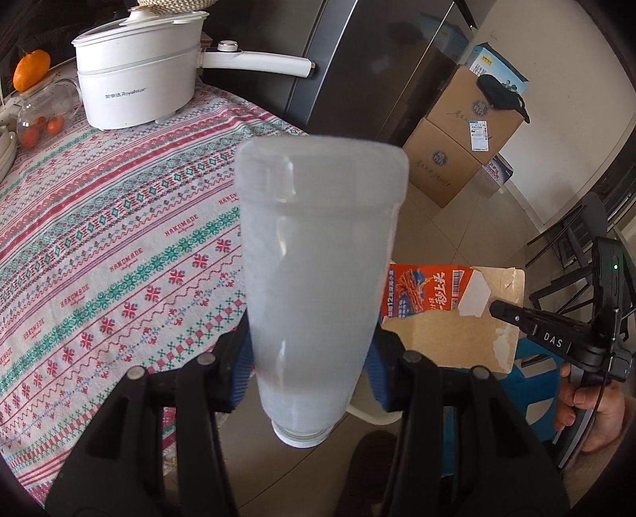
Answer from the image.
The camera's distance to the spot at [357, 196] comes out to 6.5cm.
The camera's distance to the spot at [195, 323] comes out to 18.5cm.
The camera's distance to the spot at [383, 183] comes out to 6.4cm.
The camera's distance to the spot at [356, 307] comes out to 8.1cm.
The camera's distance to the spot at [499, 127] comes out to 63.8cm.
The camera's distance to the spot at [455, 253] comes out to 86.7cm.
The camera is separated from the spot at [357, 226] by 6.9cm.
